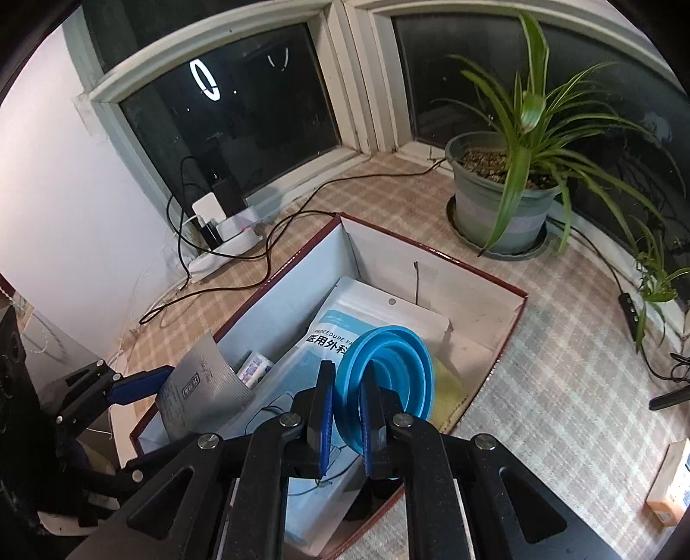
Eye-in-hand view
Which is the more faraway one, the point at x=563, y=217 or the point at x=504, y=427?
point at x=563, y=217
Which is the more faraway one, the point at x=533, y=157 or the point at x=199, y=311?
point at x=199, y=311
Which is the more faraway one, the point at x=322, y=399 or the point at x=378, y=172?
point at x=378, y=172
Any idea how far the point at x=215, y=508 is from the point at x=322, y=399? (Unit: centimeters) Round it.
5
